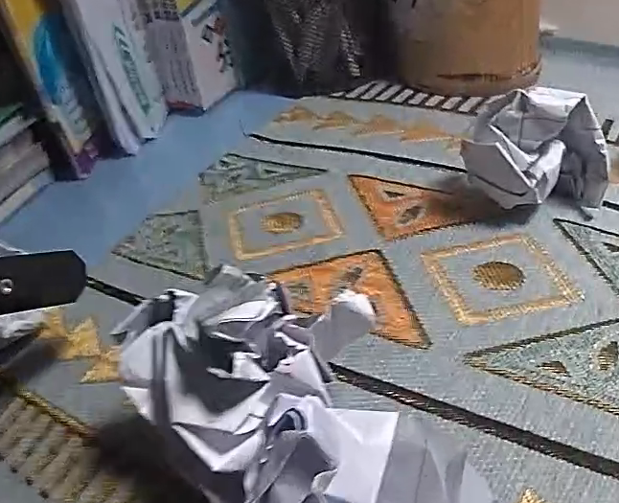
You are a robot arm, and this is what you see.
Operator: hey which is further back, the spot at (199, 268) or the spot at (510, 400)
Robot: The spot at (199, 268).
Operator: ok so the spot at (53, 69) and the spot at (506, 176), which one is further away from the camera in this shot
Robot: The spot at (53, 69).
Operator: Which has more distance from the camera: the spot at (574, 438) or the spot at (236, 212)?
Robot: The spot at (236, 212).
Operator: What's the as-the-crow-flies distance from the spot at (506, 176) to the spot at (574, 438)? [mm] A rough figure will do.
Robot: Roughly 108 millimeters.
